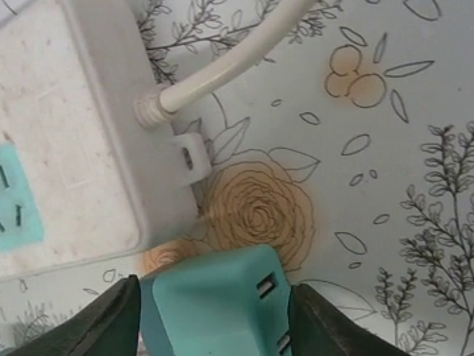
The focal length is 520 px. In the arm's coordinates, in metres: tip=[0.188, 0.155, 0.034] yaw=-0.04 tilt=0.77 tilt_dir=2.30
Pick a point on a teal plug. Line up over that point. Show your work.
Teal plug: at (215, 338)
Going straight down, the gripper lands at: (213, 294)
Error right in the image ≈ 0.002 m
Error up in the image ≈ -0.013 m
Image right, in the arm's axes = (cos(yaw), sin(yaw)) = (cos(-0.04), sin(-0.04)) = (0.999, -0.040)
Image up, in the arm's axes = (-sin(yaw), cos(yaw)) = (0.040, 0.999)
Move = error right · image right + error up · image up = 0.002 · (0.999, -0.040) + (-0.013) · (0.040, 0.999) = (0.001, -0.013) m
Target = tip + move = (0.188, 0.155) + (0.001, -0.013) = (0.189, 0.142) m
Distance to move = √(0.001² + (-0.013)²) = 0.013 m
Already lined up (within 0.02 m)? 0.013 < 0.02, so yes
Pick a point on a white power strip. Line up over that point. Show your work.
White power strip: at (16, 166)
Going straight down, the gripper lands at: (213, 294)
Error right in the image ≈ -0.072 m
Error up in the image ≈ 0.029 m
Image right, in the arm's axes = (cos(yaw), sin(yaw)) = (cos(-0.04), sin(-0.04)) = (0.999, -0.040)
Image up, in the arm's axes = (-sin(yaw), cos(yaw)) = (0.040, 0.999)
Move = error right · image right + error up · image up = -0.072 · (0.999, -0.040) + 0.029 · (0.040, 0.999) = (-0.071, 0.032) m
Target = tip + move = (0.188, 0.155) + (-0.071, 0.032) = (0.117, 0.187) m
Distance to move = √((-0.071)² + 0.032²) = 0.078 m
Already lined up (within 0.02 m)? 0.078 ≥ 0.02, so no
